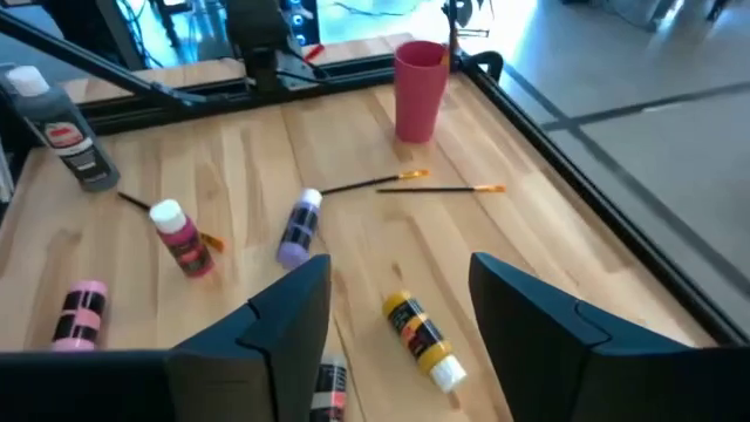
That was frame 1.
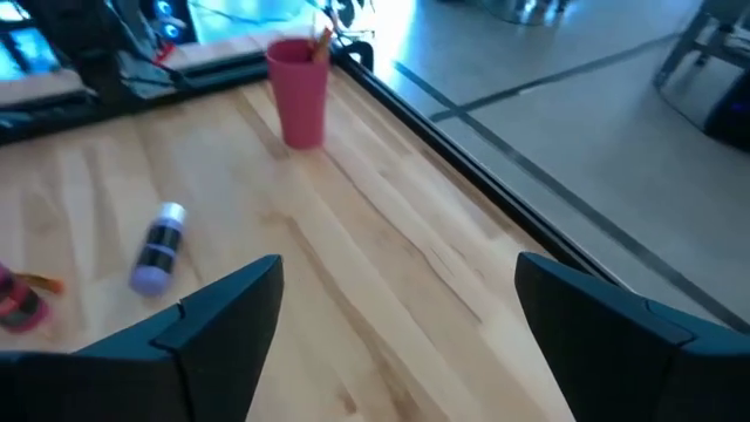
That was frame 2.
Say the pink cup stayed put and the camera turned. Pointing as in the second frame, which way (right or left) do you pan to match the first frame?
left

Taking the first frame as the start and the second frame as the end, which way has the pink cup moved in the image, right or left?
left

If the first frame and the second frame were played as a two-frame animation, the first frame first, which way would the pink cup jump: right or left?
left

